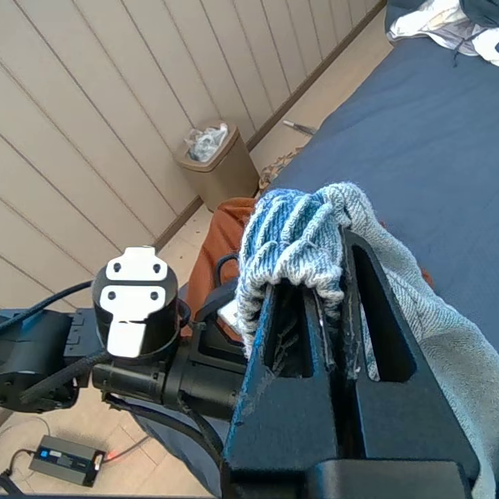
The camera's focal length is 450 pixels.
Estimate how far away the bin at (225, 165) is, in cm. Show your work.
Physical size: about 25.6 cm
Opposite edges: (190, 183), (249, 154)
Apparent size = sqrt((249 - 190)^2 + (183 - 154)^2) = 66 px
Depth = focal length * physical size / apparent size = 450 * 25.6 / 66 = 174.5 cm
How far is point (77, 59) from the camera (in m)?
1.297
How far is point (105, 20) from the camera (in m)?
1.319
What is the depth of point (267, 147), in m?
2.036
